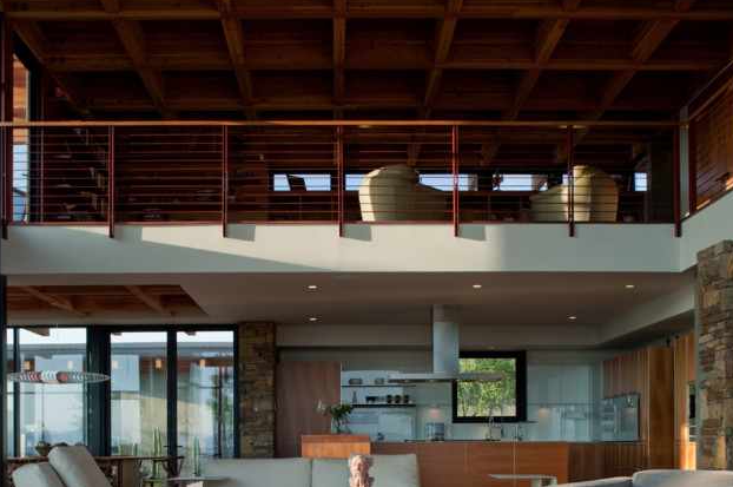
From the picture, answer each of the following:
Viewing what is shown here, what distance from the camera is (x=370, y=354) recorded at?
15.6 metres

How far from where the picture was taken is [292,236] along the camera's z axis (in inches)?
390

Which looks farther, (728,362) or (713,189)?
(713,189)

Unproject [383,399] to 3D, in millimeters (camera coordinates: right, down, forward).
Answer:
(252, 2281, 15515)

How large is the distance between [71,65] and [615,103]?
6.17 m

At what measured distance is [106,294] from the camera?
12.9 m

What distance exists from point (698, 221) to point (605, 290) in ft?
6.21

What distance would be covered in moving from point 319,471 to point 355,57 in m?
4.97

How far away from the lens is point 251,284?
10.8 meters

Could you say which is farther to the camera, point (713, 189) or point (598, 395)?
point (598, 395)

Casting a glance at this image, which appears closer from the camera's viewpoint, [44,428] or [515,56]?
[515,56]

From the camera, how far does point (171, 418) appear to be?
1454 centimetres

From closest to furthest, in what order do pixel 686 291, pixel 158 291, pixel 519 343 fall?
pixel 686 291 → pixel 158 291 → pixel 519 343

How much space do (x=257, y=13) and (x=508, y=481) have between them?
16.3ft

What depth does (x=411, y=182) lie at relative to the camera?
10727mm

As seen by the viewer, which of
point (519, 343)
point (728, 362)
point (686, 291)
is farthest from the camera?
point (519, 343)

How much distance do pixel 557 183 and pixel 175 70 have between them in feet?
18.7

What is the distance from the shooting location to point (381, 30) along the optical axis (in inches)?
434

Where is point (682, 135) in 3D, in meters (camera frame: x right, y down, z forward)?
(3.76, -1.29, 12.49)

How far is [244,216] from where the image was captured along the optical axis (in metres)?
14.2

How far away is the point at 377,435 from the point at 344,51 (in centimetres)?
628

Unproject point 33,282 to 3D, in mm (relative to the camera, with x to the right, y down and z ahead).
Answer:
(-3233, 382, 10521)

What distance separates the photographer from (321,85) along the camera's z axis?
12573mm
